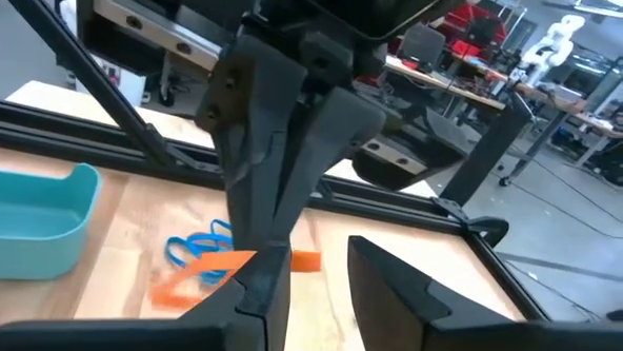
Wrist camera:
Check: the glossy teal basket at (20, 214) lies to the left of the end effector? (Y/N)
Y
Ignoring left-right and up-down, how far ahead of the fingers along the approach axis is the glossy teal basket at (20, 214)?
18.9 centimeters
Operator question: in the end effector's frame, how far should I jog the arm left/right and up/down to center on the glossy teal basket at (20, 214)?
26.0 centimeters left, 7.5 centimeters down
